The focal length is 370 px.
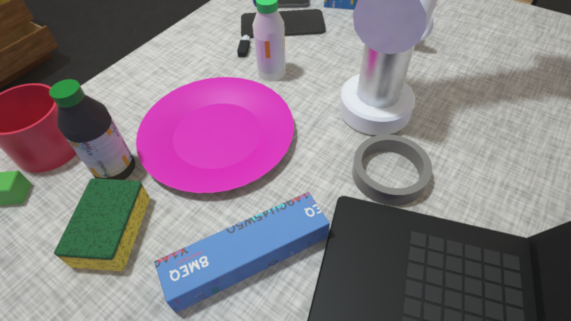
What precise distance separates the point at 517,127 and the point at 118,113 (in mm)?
581

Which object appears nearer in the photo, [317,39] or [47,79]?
[317,39]

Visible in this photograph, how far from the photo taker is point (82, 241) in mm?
394

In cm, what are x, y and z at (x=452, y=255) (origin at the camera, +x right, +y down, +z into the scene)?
(17.9, 10.1, 40.0)

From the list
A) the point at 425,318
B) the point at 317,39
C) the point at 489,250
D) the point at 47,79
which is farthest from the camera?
the point at 47,79

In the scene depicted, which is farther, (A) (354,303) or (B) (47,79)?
(B) (47,79)

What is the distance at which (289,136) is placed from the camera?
505 mm

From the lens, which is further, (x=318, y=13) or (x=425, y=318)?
(x=318, y=13)

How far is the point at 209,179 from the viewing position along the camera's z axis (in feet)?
1.54

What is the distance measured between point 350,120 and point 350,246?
0.623ft

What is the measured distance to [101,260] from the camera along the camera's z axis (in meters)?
0.39

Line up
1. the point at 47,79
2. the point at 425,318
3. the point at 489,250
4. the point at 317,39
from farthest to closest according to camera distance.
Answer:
the point at 47,79
the point at 317,39
the point at 489,250
the point at 425,318

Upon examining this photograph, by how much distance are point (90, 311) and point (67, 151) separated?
0.22 m

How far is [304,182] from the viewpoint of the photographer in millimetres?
478

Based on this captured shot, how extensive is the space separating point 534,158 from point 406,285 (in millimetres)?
266

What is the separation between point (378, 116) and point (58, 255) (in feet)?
1.34

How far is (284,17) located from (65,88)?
43.1cm

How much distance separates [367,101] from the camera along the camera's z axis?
0.51 m

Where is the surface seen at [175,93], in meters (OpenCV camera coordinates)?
(-0.166, -0.101, 0.566)

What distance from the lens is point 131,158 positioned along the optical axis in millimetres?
492

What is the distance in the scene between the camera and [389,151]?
0.51m

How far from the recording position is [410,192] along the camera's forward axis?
436 mm

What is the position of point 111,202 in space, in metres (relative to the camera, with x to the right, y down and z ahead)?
(-0.197, 0.047, 0.423)
